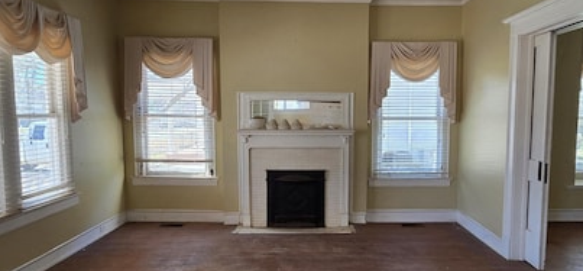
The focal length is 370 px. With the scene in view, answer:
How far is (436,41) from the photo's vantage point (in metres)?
4.58

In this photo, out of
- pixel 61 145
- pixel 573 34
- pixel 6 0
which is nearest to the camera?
pixel 6 0

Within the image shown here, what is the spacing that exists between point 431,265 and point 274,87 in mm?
2657

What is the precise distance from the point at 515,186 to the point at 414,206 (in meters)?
1.51

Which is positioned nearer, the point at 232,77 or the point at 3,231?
the point at 3,231

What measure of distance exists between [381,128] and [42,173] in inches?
142

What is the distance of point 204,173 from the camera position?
4890 millimetres

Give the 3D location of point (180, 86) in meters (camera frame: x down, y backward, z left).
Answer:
(-0.61, -4.79, 1.36)

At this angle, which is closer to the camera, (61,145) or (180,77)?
(61,145)

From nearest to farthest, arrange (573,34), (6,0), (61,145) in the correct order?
(6,0), (61,145), (573,34)

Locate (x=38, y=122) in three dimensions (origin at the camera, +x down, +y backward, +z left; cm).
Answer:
(-11, -347, 220)

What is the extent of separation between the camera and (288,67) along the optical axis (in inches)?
180

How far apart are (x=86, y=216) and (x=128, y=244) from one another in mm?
509

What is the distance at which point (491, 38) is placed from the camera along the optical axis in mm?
3809

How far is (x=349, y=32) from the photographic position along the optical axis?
4517 millimetres

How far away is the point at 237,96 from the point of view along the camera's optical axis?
15.2 feet

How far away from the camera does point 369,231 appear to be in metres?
4.40

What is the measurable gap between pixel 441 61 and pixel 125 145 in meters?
4.09

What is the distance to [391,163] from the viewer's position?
15.6 feet

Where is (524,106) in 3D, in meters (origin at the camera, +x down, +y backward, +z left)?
(-0.27, -3.28, -2.16)

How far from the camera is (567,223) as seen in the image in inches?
178

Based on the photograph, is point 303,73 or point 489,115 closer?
point 489,115

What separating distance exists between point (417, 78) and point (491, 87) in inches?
37.4
